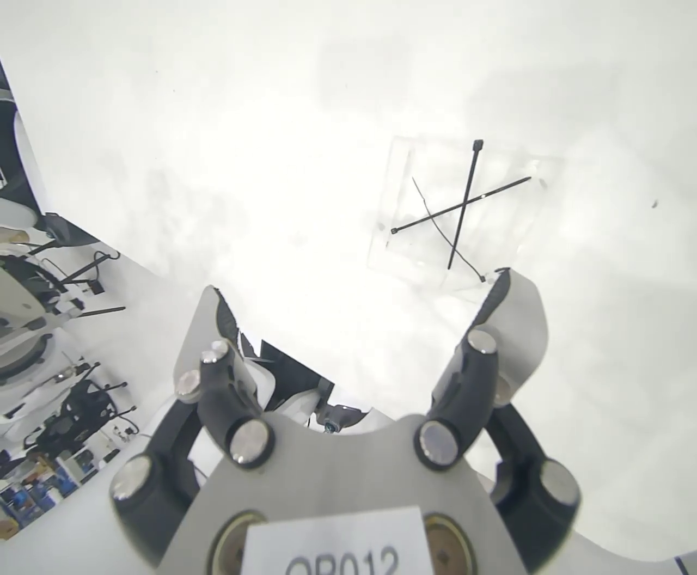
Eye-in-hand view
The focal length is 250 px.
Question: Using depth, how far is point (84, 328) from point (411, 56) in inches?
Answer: 137.5 in

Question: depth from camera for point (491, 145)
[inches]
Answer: 6.5 in

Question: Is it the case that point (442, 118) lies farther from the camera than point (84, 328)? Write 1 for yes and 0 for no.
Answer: 0

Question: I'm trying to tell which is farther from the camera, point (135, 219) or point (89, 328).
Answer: point (89, 328)

